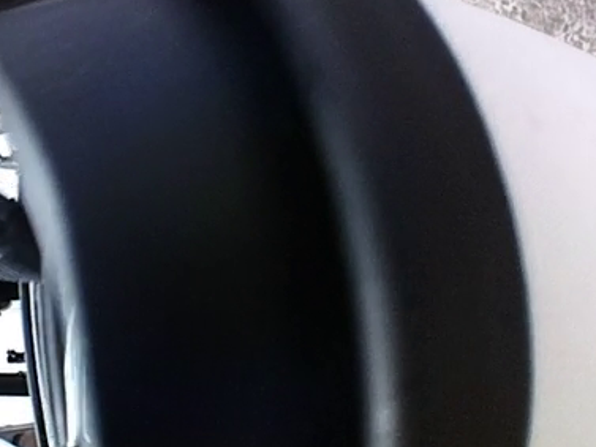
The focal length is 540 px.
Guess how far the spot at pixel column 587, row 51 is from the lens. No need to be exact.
12 cm
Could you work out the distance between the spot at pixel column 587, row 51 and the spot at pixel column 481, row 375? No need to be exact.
11 cm
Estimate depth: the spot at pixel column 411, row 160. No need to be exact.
4 cm
